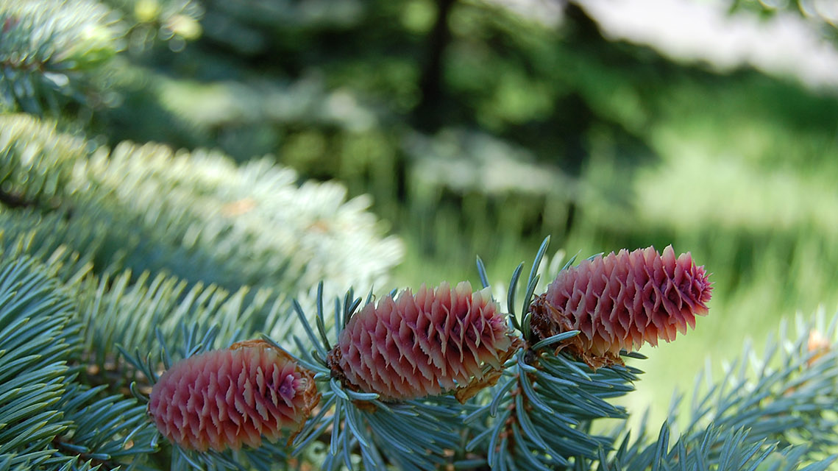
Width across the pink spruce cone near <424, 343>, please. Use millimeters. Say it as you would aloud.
twenty-four millimetres

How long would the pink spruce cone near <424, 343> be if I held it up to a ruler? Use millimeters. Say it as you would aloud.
forty-two millimetres

